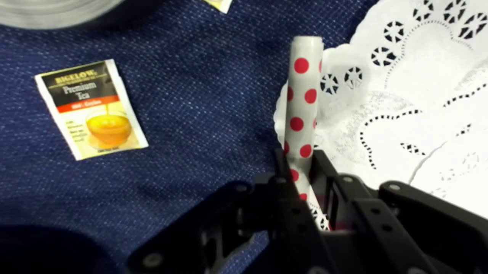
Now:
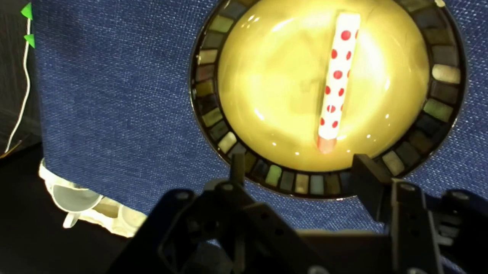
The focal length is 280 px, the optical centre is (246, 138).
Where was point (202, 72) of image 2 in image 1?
out of view
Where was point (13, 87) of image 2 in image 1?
out of view
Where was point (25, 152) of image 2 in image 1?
out of view
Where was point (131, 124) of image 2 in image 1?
out of view
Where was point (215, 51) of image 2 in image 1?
out of view
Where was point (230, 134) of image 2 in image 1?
out of view
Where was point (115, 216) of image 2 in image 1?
out of view
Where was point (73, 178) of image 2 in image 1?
out of view
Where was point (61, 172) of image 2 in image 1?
out of view
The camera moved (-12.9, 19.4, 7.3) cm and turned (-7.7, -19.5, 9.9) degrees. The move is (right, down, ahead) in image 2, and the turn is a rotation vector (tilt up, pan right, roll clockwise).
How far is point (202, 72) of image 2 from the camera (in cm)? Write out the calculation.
Match in image 1: out of view, so can't triangulate
Estimated depth ~ 22.3 cm
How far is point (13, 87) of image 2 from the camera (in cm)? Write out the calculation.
Match in image 1: out of view, so can't triangulate
Estimated depth ~ 136.8 cm
